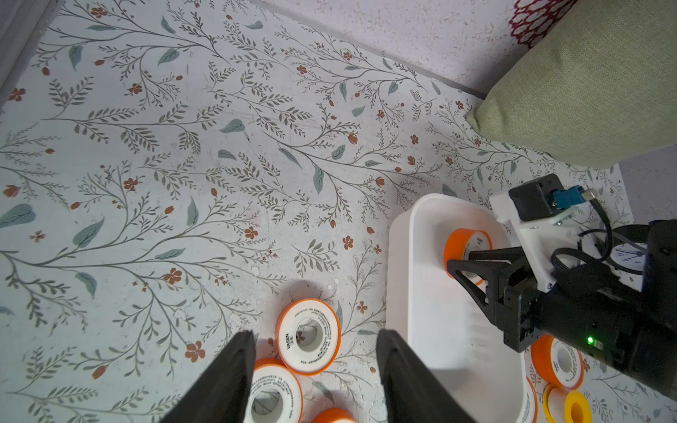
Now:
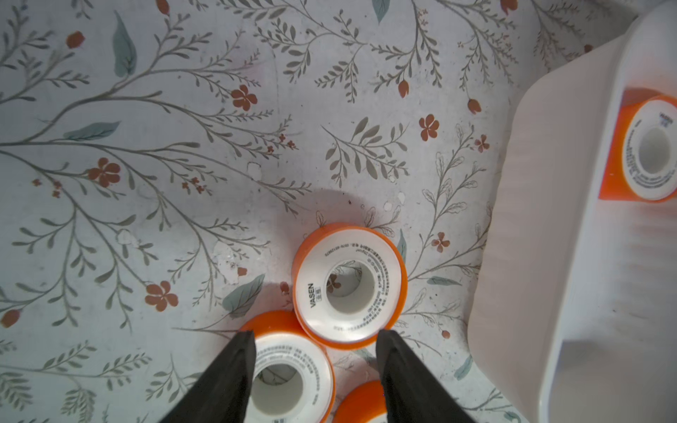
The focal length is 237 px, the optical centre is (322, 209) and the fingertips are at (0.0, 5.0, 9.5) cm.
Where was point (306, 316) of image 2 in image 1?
[284, 354]
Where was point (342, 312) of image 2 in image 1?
[305, 351]
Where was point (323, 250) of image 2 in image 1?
[293, 313]
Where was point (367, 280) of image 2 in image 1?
[319, 332]
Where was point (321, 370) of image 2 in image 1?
[294, 392]
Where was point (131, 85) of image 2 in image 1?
[194, 229]
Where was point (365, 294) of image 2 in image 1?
[318, 341]
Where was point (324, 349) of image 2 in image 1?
[295, 376]
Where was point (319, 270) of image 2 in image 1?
[291, 325]
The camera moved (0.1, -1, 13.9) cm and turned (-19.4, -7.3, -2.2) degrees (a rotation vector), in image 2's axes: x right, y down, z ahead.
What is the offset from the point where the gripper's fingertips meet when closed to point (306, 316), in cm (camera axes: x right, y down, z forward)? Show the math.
Same point in image 1: (284, 354)
Lens distortion: small, but non-square pixels can throw off triangulation
Estimated depth ≈ 13.8 cm
Right of the camera ≈ -0.9 cm
Down from the camera ≈ 5.8 cm
Offset = (right, down, depth) - fingertips = (-0.9, 5.8, 13.8) - (0.0, 5.0, 9.5) = (-0.9, 0.8, 4.3) cm
Is that point where the fingertips would close? no
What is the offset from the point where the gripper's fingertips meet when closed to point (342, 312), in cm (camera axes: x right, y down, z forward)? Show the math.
Same point in image 1: (305, 351)
Lens distortion: small, but non-square pixels can throw off triangulation
Estimated depth ≈ 14.8 cm
Right of the camera ≈ 1.3 cm
Down from the camera ≈ 6.0 cm
Offset = (right, down, depth) - fingertips = (1.3, 6.0, 14.8) - (0.0, 5.0, 9.5) = (1.3, 1.0, 5.3) cm
Is that point where the fingertips would close? no
